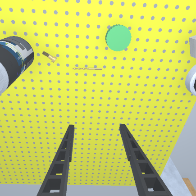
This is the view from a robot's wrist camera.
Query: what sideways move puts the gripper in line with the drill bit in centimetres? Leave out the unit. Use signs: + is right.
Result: -0.7
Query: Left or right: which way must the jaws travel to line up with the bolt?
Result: left
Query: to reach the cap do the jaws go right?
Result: Yep.
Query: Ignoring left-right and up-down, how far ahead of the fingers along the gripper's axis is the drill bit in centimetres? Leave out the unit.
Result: 18.3
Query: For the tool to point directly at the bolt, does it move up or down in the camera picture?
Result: up
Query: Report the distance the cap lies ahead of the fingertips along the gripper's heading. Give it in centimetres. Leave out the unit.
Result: 16.7
